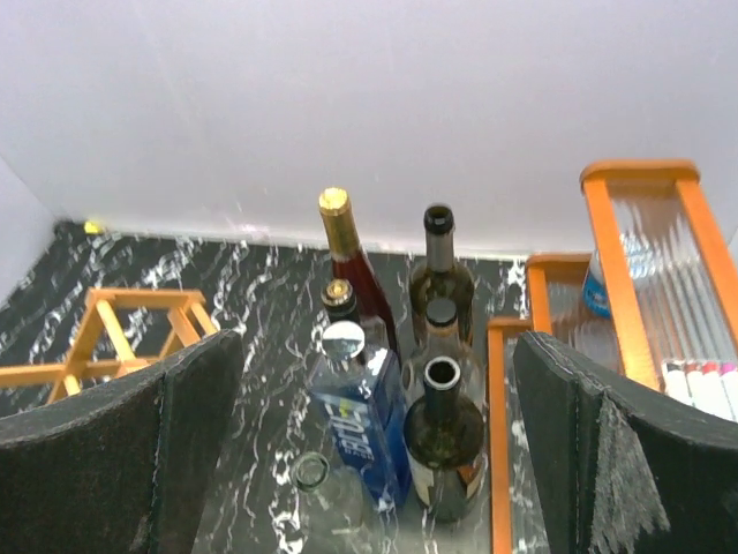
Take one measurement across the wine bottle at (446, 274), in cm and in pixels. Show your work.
Real size ≈ 6.5 cm
Edges: (411, 274), (471, 274)
Apparent size = 471 - 411 = 60 px
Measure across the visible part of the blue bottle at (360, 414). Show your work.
Real size ≈ 7.2 cm
Edges: (327, 420), (404, 408)
Apparent size = √((404 - 327)² + (420 - 408)²) = 78 px
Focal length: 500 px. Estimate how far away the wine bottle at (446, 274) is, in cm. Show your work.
Distance from the camera = focal length · real size / apparent size = 500 · 6.5 / 60 = 54.2 cm
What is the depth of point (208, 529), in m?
0.59
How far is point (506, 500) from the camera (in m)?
0.56
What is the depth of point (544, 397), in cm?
12.2
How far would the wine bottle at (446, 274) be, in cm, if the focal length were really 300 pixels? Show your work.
Distance from the camera = focal length · real size / apparent size = 300 · 6.5 / 60 = 32.5 cm
